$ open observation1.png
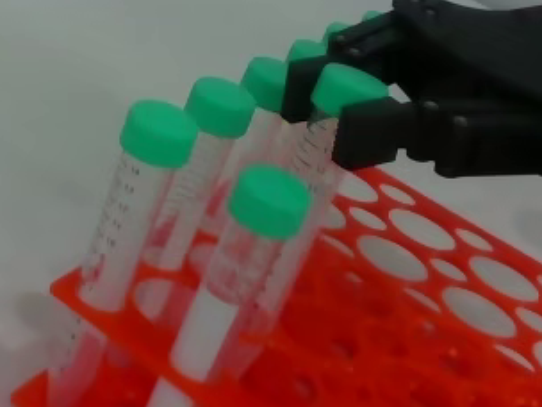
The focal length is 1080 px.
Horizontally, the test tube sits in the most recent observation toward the left.
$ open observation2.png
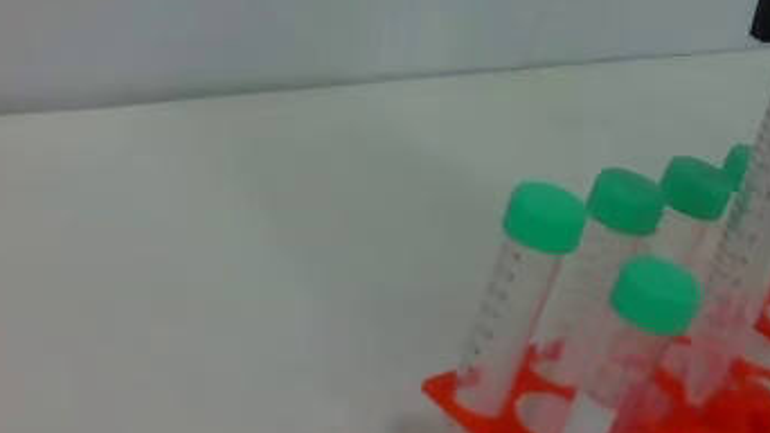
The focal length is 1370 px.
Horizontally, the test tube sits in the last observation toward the right.
